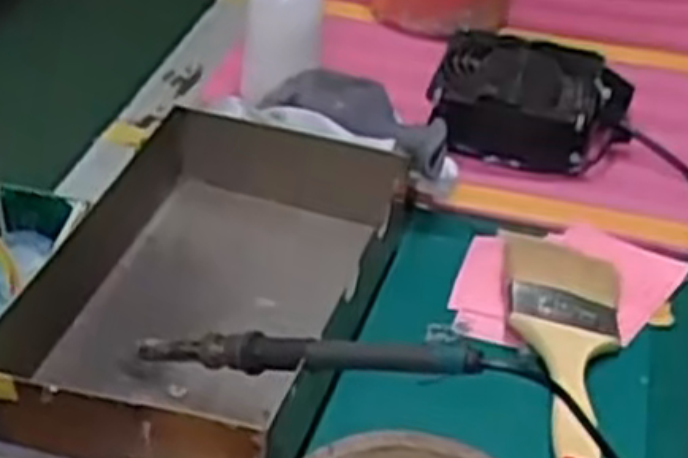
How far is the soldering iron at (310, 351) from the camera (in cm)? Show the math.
Edges: (137, 351), (481, 354)
Real size parallel to the image plane ≈ 17.3 cm
Size in pixels = √((481 - 137)² + (354 - 351)²) = 344 px
Focal length ≈ 1140 px
Distance from the camera = focal length × real size / size in pixels = 1140 × 17.3 / 344 = 57.3 cm
